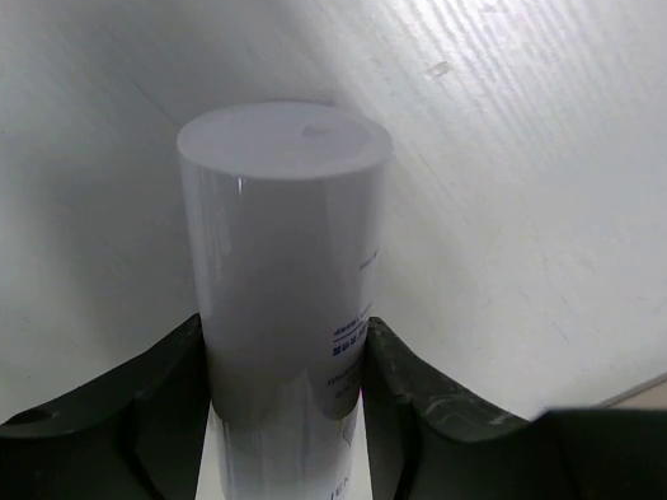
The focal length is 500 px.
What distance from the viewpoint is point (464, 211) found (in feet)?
0.479

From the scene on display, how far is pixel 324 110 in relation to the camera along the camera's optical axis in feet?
0.405

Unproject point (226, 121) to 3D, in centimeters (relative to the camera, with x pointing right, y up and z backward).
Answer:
(-2.5, 2.9, -11.5)

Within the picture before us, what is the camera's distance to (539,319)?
0.552ft

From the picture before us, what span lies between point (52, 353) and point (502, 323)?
0.502 ft

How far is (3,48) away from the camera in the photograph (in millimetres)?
116

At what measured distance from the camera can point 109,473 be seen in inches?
2.62

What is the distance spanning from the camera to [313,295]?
105 millimetres

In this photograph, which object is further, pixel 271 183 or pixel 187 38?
pixel 187 38

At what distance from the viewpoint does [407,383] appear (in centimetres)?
9.3

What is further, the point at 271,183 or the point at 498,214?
the point at 498,214

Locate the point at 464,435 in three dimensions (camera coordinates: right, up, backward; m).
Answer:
(0.016, -0.023, -0.061)

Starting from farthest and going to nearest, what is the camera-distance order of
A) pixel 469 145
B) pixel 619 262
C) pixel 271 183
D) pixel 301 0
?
1. pixel 619 262
2. pixel 469 145
3. pixel 301 0
4. pixel 271 183

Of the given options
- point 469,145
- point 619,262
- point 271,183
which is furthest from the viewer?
point 619,262

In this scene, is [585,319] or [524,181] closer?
[524,181]

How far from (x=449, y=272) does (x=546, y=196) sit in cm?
3.5

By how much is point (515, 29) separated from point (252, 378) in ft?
0.339

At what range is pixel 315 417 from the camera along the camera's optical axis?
0.123 m

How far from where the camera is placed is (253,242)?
9.7 centimetres

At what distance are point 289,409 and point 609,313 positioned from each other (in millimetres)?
115

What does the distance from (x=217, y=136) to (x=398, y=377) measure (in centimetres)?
6.2

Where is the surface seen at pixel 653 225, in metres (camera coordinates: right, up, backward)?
(0.095, 0.007, -0.152)
